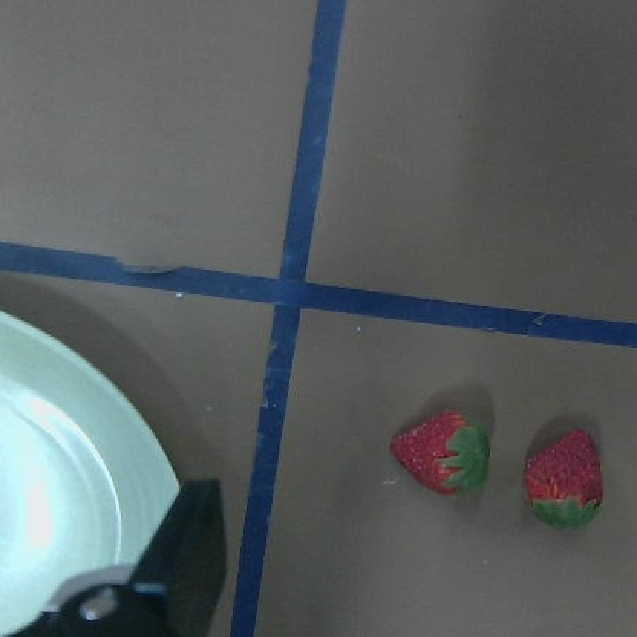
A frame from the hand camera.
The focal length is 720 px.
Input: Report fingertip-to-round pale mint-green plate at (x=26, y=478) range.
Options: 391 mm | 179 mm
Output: 179 mm
